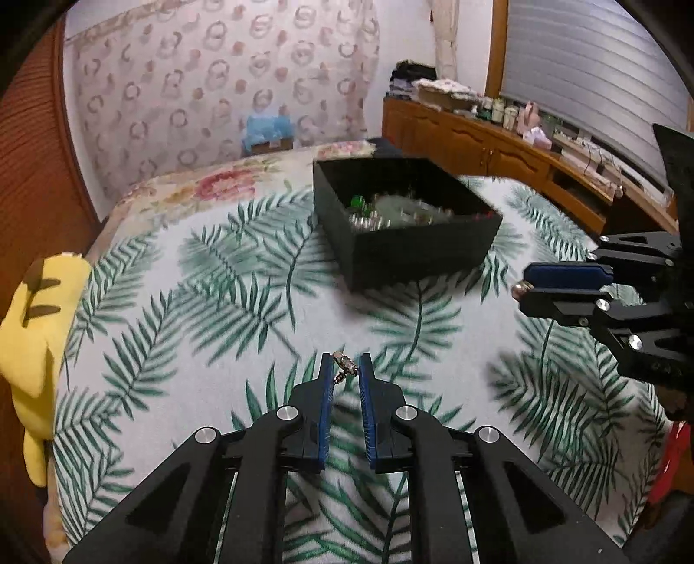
Q: How far is the palm-leaf bedspread seen at [181, 313] from me, looking through this camera? Give it in centimeters. Just the number.
A: 17.7
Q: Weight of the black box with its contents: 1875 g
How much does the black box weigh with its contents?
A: The black box weighs 1875 g with its contents.
Q: The wooden sideboard seen at [490, 147]: more than 170 cm from the lens or not?
A: no
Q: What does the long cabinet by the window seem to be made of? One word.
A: Wood
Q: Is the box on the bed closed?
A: No, the box is open at the top.
Q: distance from camera to point [118, 287]? Give it in centimeters. Just the number.
A: 18.9
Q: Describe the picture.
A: A gripper holds a small shiny item over a bed with a leaf-patterned sheet, where an open black box sits, with a yellow plush to the left and a cluttered cabinet behind.
Q: Is the blue pack seen at [269, 130] less than 90 cm from the camera?
A: no
